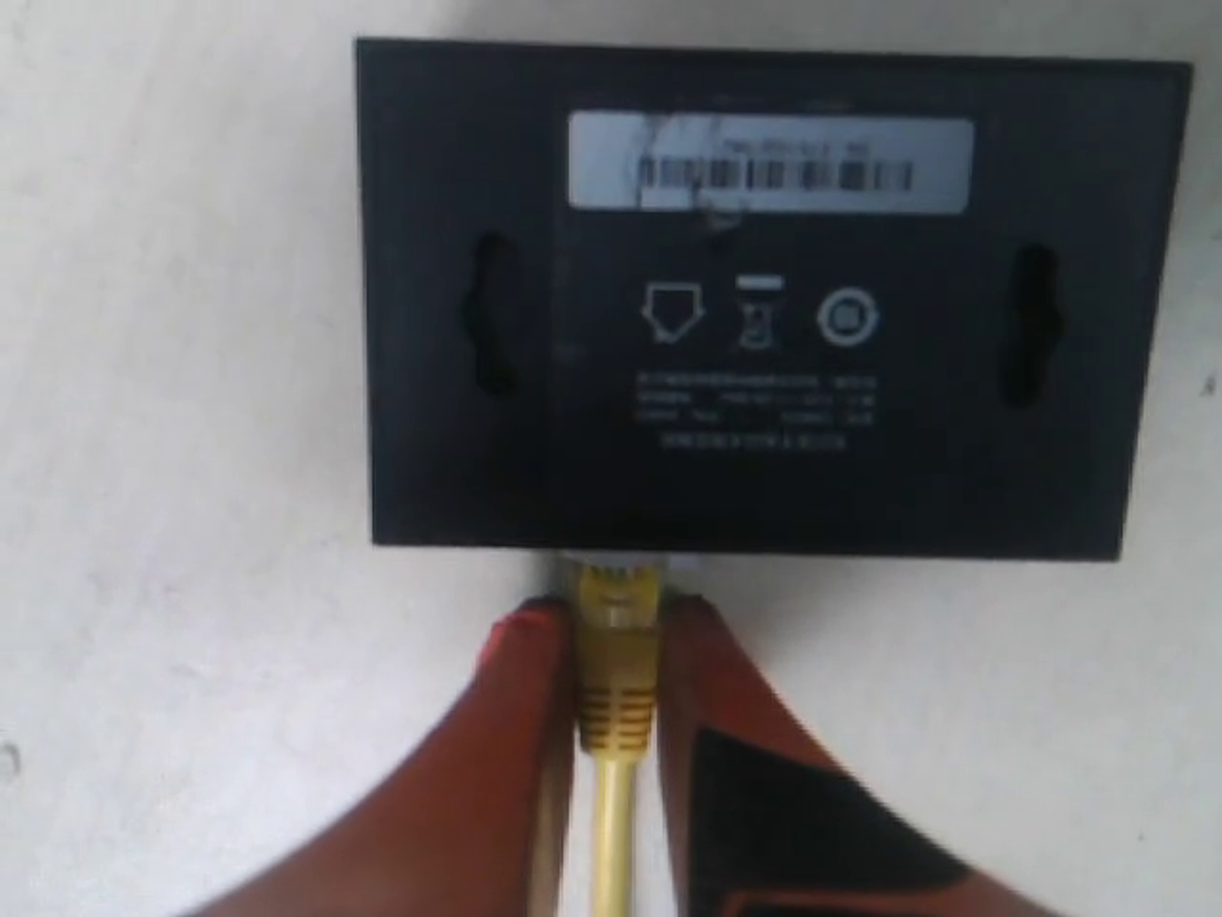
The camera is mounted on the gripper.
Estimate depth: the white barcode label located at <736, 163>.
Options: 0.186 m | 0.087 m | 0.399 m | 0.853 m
0.087 m

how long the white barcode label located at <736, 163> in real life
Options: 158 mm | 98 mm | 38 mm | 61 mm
38 mm

